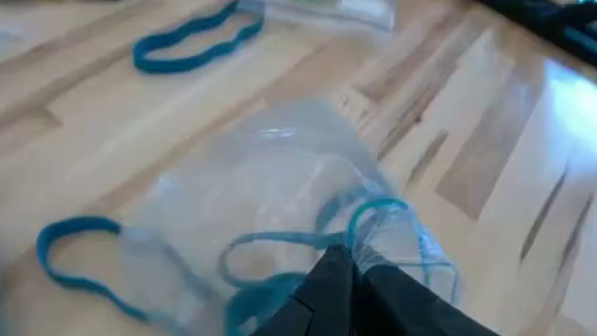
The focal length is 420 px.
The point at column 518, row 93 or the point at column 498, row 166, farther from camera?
the point at column 518, row 93

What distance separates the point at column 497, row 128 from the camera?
44.7 cm

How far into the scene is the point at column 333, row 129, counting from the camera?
39.4 cm

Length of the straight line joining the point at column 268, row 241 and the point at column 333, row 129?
13.5 cm

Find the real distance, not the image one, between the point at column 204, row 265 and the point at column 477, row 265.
21.6 cm

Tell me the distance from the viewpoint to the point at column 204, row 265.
28.8 cm

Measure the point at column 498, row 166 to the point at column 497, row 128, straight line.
5.5 cm

